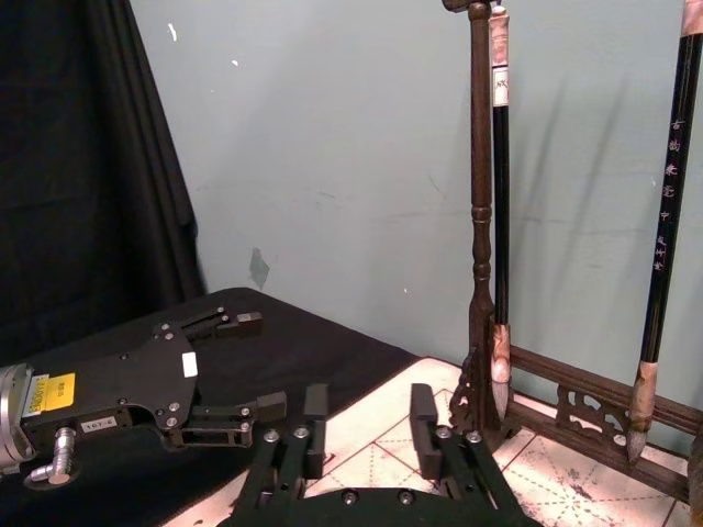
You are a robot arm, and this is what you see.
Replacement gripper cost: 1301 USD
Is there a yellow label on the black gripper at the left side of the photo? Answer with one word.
Yes

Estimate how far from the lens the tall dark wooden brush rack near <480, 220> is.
28.0 cm

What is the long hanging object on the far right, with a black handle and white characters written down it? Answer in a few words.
A calligraphy brush

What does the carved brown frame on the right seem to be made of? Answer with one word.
Wood

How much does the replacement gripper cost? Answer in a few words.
1301 USD

